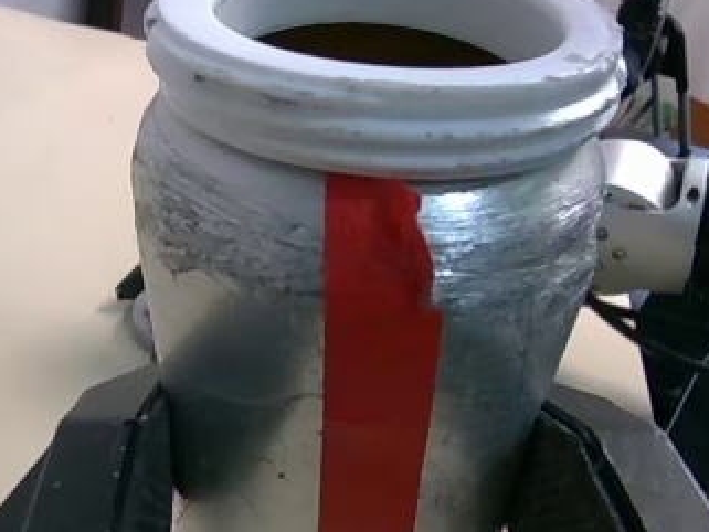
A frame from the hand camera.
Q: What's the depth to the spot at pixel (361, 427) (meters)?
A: 0.072 meters
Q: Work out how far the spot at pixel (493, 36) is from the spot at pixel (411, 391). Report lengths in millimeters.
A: 37 millimeters
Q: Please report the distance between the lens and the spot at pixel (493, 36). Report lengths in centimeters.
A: 8.7 centimeters
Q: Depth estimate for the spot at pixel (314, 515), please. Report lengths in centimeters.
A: 7.8 centimeters
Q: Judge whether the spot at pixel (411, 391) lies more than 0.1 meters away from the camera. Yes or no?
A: no
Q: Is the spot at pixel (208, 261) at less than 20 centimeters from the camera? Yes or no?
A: yes
